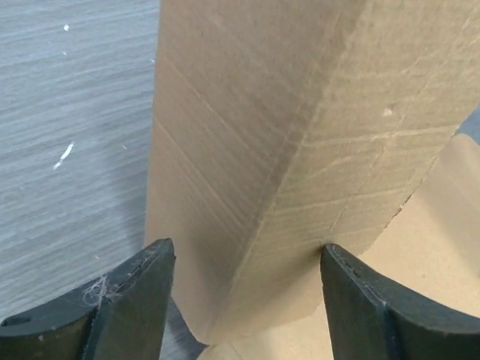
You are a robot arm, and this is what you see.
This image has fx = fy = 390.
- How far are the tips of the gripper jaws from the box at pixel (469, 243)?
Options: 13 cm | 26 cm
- 26 cm
